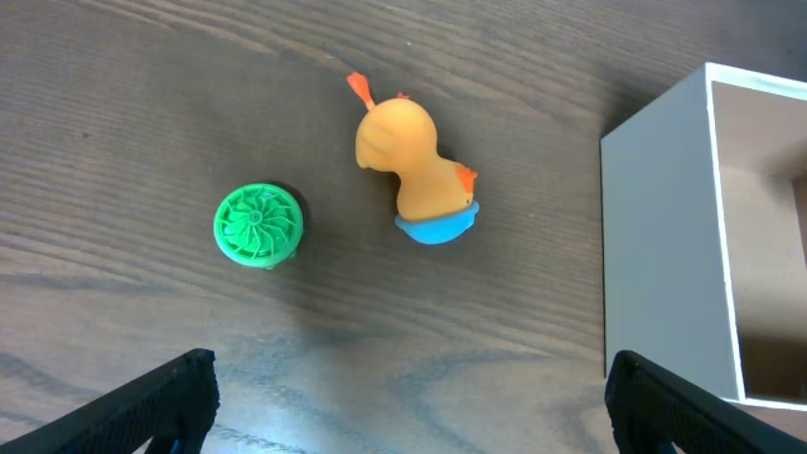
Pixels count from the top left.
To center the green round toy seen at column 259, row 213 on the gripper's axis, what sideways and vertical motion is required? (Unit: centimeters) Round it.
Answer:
Shift 9 cm left and 3 cm down.
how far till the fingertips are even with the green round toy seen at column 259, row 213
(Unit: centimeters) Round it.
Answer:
15 cm or so.
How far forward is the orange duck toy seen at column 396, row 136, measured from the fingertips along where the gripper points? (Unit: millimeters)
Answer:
It's 179 mm.
